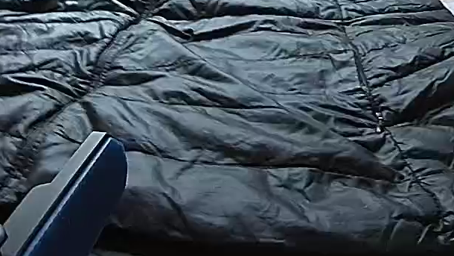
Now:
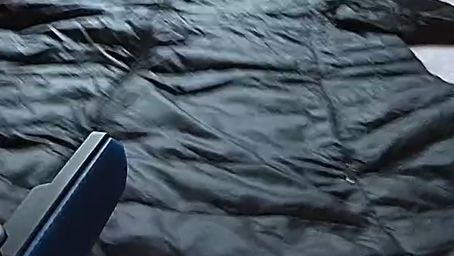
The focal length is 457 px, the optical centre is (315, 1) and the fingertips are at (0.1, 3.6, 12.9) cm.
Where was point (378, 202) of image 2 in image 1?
[412, 154]
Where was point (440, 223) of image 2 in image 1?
out of view
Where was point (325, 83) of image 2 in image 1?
[348, 29]
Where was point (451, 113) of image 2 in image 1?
out of view
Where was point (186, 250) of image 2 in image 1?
[188, 206]
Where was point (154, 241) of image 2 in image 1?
[151, 195]
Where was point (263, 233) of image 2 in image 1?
[279, 186]
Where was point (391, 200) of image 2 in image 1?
[426, 152]
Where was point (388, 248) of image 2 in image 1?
[425, 207]
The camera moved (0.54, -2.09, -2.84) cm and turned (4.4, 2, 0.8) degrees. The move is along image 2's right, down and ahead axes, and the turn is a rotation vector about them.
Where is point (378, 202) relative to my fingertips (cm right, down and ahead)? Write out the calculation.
Same point in image 1: (412, 154)
Lens distortion: noticeable, but triangulation still works here
Corrected for the turn = (412, 154) rotated by (-4.4, -2, -0.8) degrees = (400, 192)
Parallax in x = 400 - 378 = 22 px
Pixels from centre = 400 - 315 = 85 px
Depth = (focal length × move right - pixels from centre × move ahead) / parallax = (457 × 0.54 - 85 × (-2.84)) / 22 = (246.78 - (-241.4)) / 22 = 488.18 / 22 = 22.2 cm
Right of the camera ≈ 3.3 cm
Down from the camera ≈ 10.5 cm
From the fingertips = (right, down, depth) - fingertips = (3.3, 10.5, 22.2) - (0.1, 3.6, 12.9) = (3.2, 6.9, 9.3) cm
If I closed now, would that point be between the fingertips? no
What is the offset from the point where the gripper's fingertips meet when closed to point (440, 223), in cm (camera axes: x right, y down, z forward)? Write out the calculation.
Same point in image 1: out of view, so can't triangulate
Depth ≈ 20.2 cm
Right of the camera ≈ 6.2 cm
Down from the camera ≈ 11.0 cm
From the fingertips = (right, down, depth) - fingertips = (6.2, 11.0, 20.2) - (0.1, 3.6, 12.9) = (6.1, 7.4, 7.3) cm
If I closed now, would that point be between the fingertips? no
